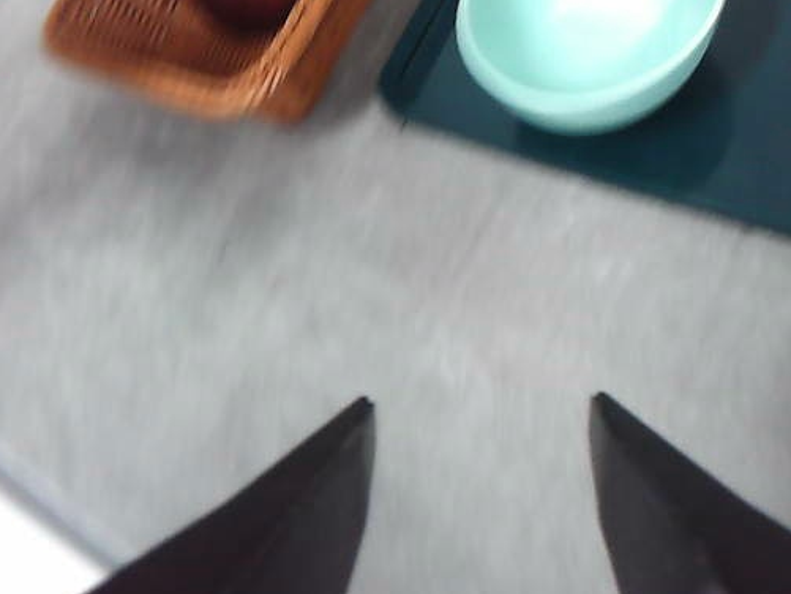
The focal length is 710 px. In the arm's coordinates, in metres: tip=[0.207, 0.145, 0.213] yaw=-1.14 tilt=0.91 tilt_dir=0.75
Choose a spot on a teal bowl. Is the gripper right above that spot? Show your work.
Teal bowl: at (594, 0)
Spot straight below the gripper: (654, 531)
Gap right in the image ≈ -0.001 m
Gap up in the image ≈ 0.258 m
Image right, in the arm's axes = (cos(yaw), sin(yaw)) = (cos(-1.14), sin(-1.14)) = (0.418, -0.909)
Image up, in the arm's axes = (-sin(yaw), cos(yaw)) = (0.909, 0.418)
Move = gap right × image right + gap up × image up = -0.001 × (0.418, -0.909) + 0.258 × (0.909, 0.418) = (0.234, 0.109) m
Target = tip + move = (0.207, 0.145) + (0.234, 0.109) = (0.441, 0.254) m
Distance to move = √(0.234² + 0.109²) = 0.258 m
Lined up (within 0.02 m)? 0.258 ≥ 0.02, so no
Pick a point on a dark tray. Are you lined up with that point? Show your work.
Dark tray: at (790, 138)
Spot straight below the gripper: (654, 531)
Gap right in the image ≈ 0.078 m
Gap up in the image ≈ 0.165 m
Image right, in the arm's axes = (cos(yaw), sin(yaw)) = (cos(-1.14), sin(-1.14)) = (0.418, -0.909)
Image up, in the arm's axes = (-sin(yaw), cos(yaw)) = (0.909, 0.418)
Move = gap right × image right + gap up × image up = 0.078 × (0.418, -0.909) + 0.165 × (0.909, 0.418) = (0.183, -0.002) m
Target = tip + move = (0.207, 0.145) + (0.183, -0.002) = (0.390, 0.143) m
Distance to move = √(0.183² + (-0.002)²) = 0.183 m
Lined up (within 0.02 m)? 0.183 ≥ 0.02, so no
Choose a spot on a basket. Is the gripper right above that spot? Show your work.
Basket: at (123, 21)
Spot straight below the gripper: (654, 531)
Gap right in the image ≈ -0.296 m
Gap up in the image ≈ 0.308 m
Image right, in the arm's axes = (cos(yaw), sin(yaw)) = (cos(-1.14), sin(-1.14)) = (0.418, -0.909)
Image up, in the arm's axes = (-sin(yaw), cos(yaw)) = (0.909, 0.418)
Move = gap right × image right + gap up × image up = -0.296 × (0.418, -0.909) + 0.308 × (0.909, 0.418) = (0.156, 0.398) m
Target = tip + move = (0.207, 0.145) + (0.156, 0.398) = (0.363, 0.543) m
Distance to move = √(0.156² + 0.398²) = 0.427 m
Lined up (within 0.02 m)? 0.427 ≥ 0.02, so no
